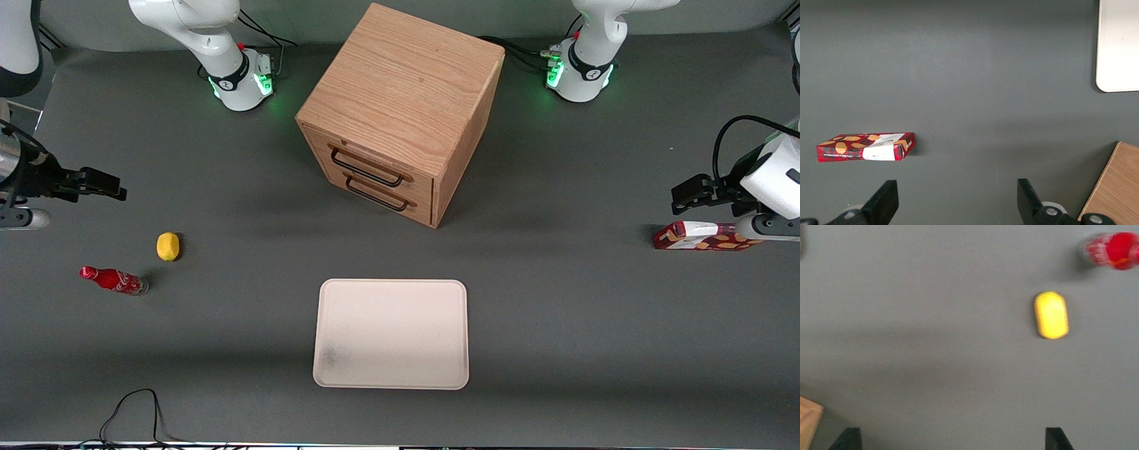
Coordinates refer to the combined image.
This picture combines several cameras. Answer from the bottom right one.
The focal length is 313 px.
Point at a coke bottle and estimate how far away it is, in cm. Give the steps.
Pixel: (1122, 251)
Edges: (1123, 231), (1123, 269)
Size in pixels = 269 - 231 = 38 px
True size ≈ 4.9 cm
Distance = focal length * true size / size in pixels = 313 * 4.9 / 38 = 40.4 cm
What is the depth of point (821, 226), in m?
0.519
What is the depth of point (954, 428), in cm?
61.4
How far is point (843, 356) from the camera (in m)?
0.582
